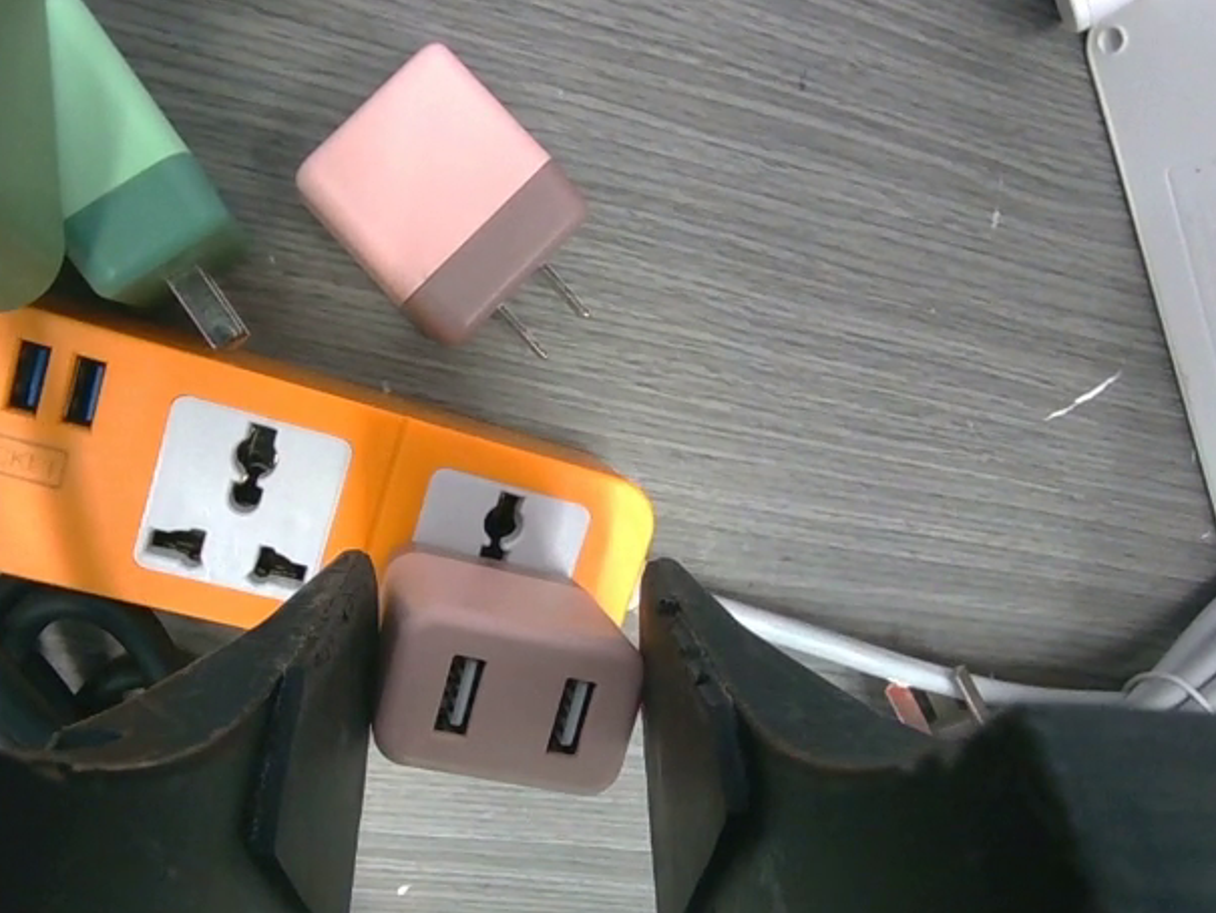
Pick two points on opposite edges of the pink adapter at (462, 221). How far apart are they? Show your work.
Actual size ≈ 4.1 cm
Edge pixels: (387, 292), (541, 148)
Apparent size = √((541 - 387)² + (292 - 148)²) = 211 px
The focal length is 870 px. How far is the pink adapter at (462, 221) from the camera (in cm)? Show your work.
Depth = focal length · actual size / apparent size = 870 · 4.1 / 211 = 16.9 cm
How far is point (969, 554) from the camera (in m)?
0.232
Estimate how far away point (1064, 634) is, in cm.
24.2
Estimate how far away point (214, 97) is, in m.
0.181
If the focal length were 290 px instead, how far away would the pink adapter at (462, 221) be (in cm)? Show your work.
Depth = focal length · actual size / apparent size = 290 · 4.1 / 211 = 5.6 cm
